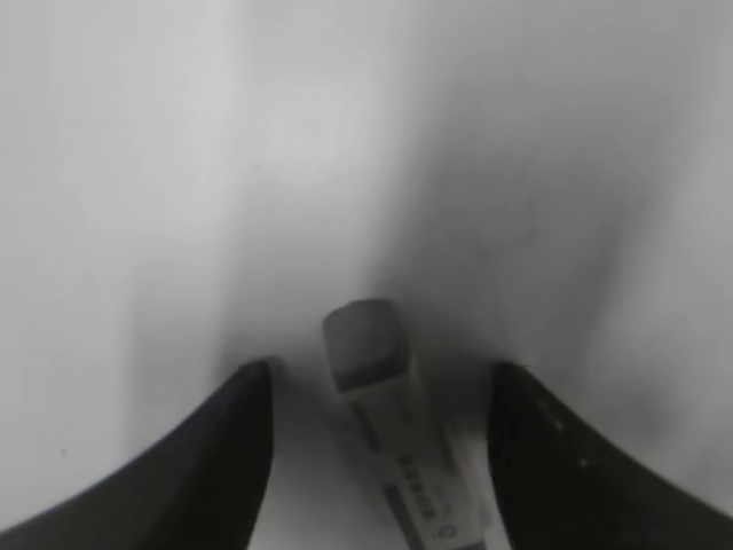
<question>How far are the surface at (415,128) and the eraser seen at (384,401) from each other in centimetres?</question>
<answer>Roughly 5.6cm.</answer>
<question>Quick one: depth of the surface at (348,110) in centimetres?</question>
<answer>That's 10.4cm.</answer>
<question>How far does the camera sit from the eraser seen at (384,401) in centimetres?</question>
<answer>I'd say 11.7cm.</answer>
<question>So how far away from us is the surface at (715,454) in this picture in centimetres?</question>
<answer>12.6cm.</answer>
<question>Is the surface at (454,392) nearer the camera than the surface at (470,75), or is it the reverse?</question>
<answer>The surface at (470,75), I think.</answer>
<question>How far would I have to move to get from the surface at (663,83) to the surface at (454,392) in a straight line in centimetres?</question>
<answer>That's roughly 7.3cm.</answer>
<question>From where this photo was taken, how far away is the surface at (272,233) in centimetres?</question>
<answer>It's about 11.3cm away.</answer>
